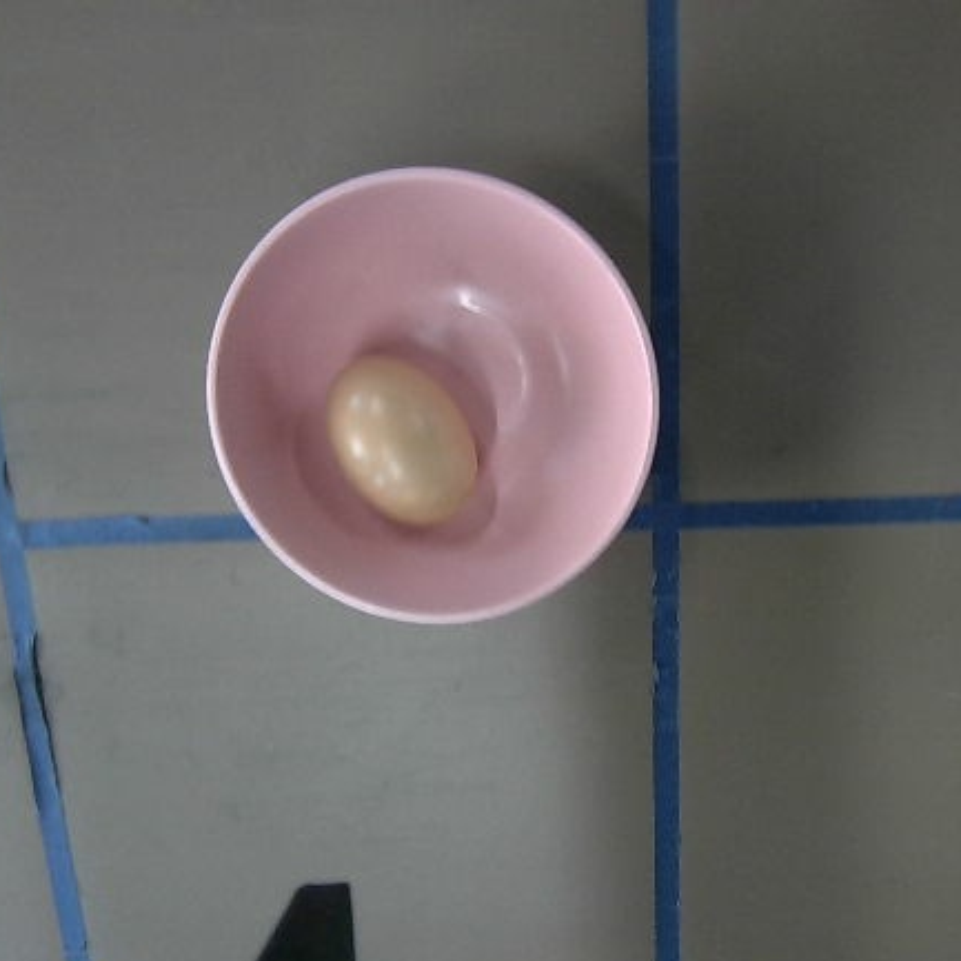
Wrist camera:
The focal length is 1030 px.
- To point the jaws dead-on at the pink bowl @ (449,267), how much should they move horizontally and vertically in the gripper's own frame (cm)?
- You'd move 5 cm to the left and 13 cm up.
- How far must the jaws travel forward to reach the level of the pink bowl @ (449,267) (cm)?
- About 18 cm, forward only.
